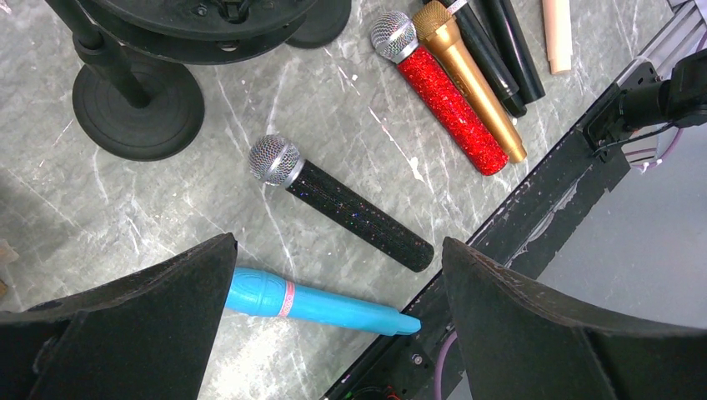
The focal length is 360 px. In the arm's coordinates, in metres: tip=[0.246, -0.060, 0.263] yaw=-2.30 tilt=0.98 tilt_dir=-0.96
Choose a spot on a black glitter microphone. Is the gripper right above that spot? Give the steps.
Black glitter microphone: pixel (342, 204)
Spot straight below the gripper: (270, 230)
Offset right in the picture ~ 0.070 m
Offset up in the picture ~ 0.029 m
Picture right, in the arm's axes = (cos(yaw), sin(yaw)) = (cos(-2.30), sin(-2.30)) = (-0.666, -0.746)
Picture up, in the arm's axes = (-sin(yaw), cos(yaw)) = (0.746, -0.666)
Move = offset right * picture right + offset up * picture up = 0.070 * (-0.666, -0.746) + 0.029 * (0.746, -0.666) = (-0.025, -0.072) m
Target = tip + move = (0.246, -0.060) + (-0.025, -0.072) = (0.221, -0.132) m
Length of the move = sqrt((-0.025)**2 + (-0.072)**2) = 0.076 m
Lined up (within 0.02 m)? 0.076 >= 0.02, so no
